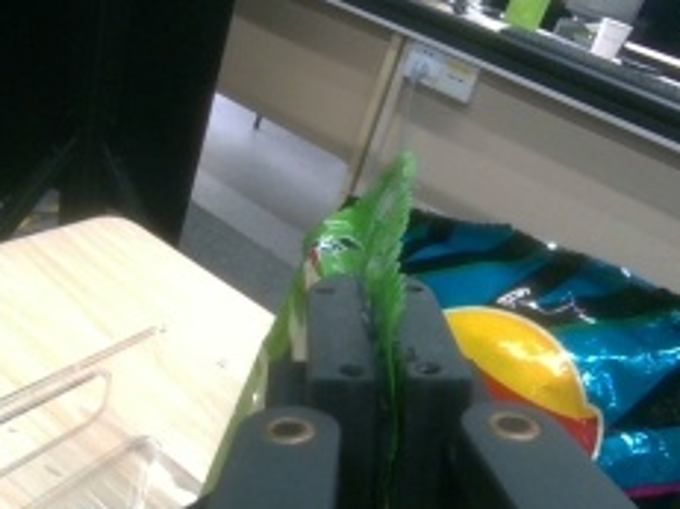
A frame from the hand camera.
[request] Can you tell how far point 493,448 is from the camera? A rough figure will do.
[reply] Roughly 7 centimetres.
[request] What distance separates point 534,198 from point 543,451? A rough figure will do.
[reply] Around 147 centimetres, point to point.
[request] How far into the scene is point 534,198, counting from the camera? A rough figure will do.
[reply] 147 centimetres.
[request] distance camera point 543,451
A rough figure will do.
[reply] It's 7 centimetres away.
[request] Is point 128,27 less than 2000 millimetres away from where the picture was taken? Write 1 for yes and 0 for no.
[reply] 1
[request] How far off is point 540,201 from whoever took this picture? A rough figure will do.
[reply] 147 centimetres from the camera.
